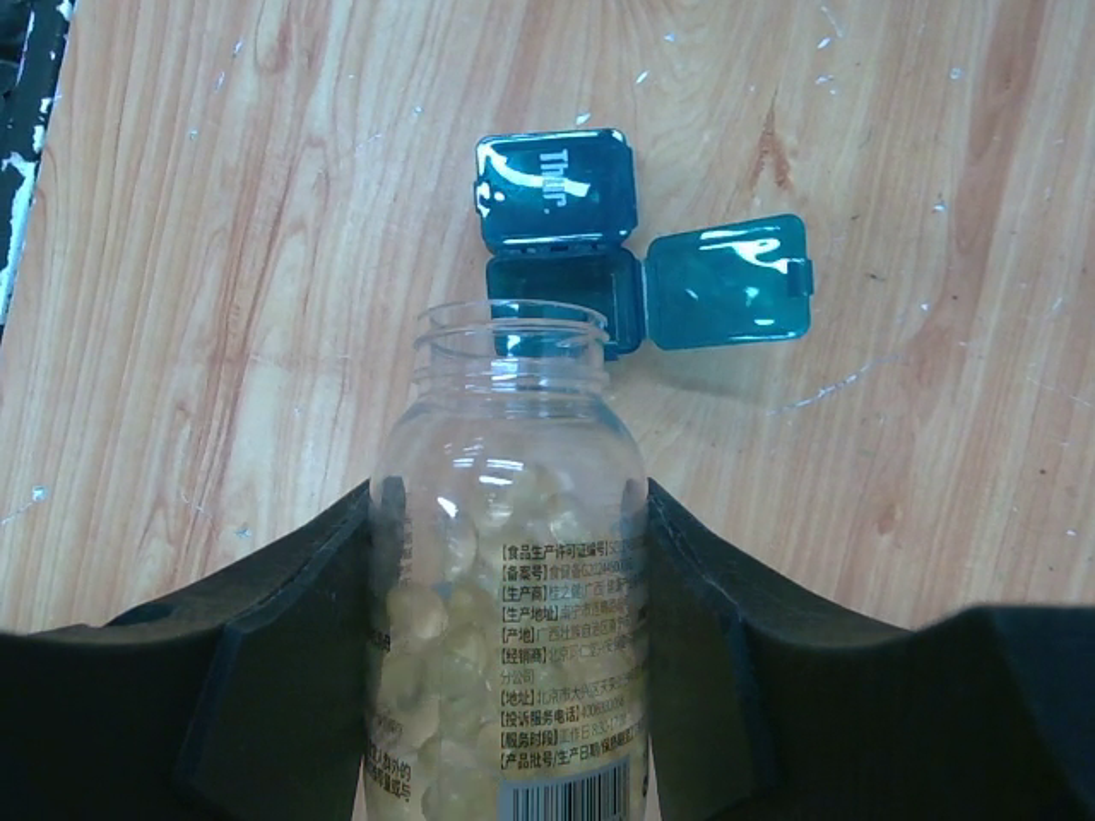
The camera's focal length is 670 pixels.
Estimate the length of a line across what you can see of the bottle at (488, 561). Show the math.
Actual span ~ 4.6 cm
Edge pixels: (370, 561), (644, 561)
Span in the image = 644 - 370 = 274 px
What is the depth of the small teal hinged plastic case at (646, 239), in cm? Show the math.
Actual span ~ 7.5 cm
Edge pixels: (490, 249), (804, 229)
Span in the image = sqrt((804 - 490)**2 + (249 - 229)**2) = 315 px
Depth = focal length * actual span / span in the image = 670 * 7.5 / 315 = 16.0 cm
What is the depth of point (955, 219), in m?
0.195
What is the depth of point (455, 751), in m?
0.096
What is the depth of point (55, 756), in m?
0.047
